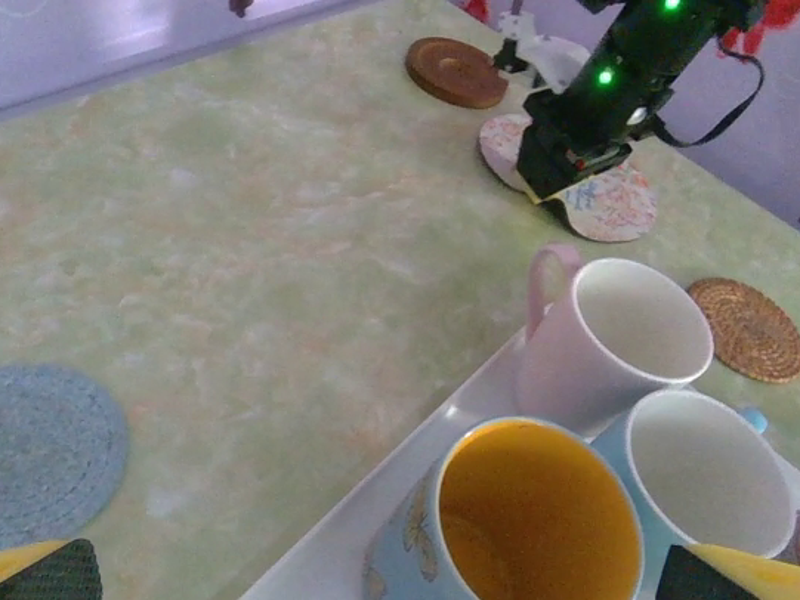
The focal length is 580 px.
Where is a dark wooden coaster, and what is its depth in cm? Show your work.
Pixel: (457, 71)
Edge pixels: (408, 48), (503, 96)
Apparent size = √((503 - 408)² + (96 - 48)²) = 106 px
True size ≈ 11.0 cm
Depth = focal length × true size / apparent size = 580 × 11.0 / 106 = 60.2 cm
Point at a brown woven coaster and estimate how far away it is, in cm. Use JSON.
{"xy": [743, 330], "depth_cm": 47.9}
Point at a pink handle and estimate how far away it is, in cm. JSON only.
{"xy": [537, 293], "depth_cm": 37.1}
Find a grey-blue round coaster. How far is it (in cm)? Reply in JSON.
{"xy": [8, 460], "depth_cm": 28.7}
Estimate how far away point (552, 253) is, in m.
0.342
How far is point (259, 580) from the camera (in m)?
0.277
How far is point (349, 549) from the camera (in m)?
0.303
